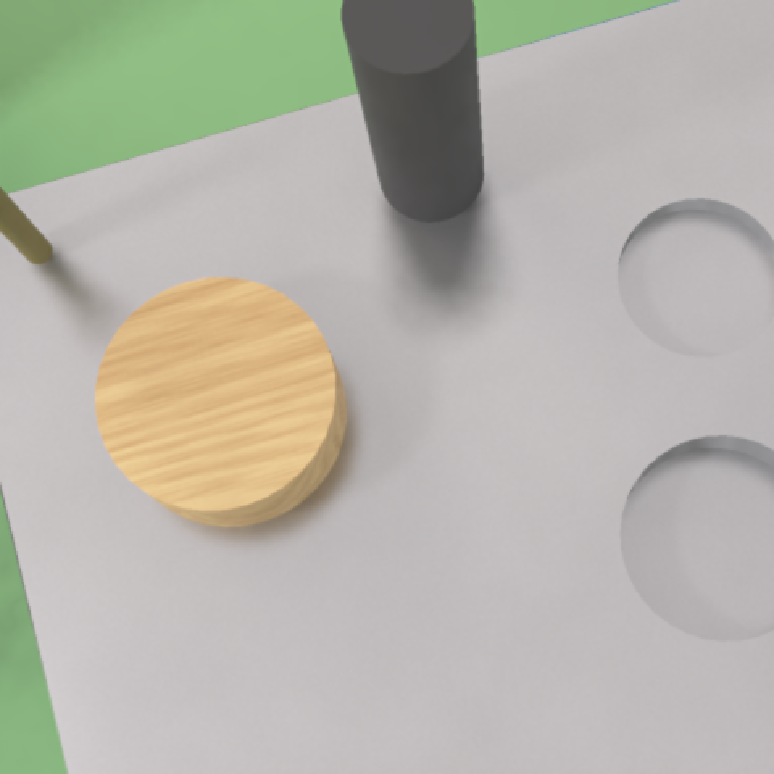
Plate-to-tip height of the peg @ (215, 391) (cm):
1.8
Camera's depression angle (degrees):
75
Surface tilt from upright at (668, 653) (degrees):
90
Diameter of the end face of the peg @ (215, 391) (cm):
4.3
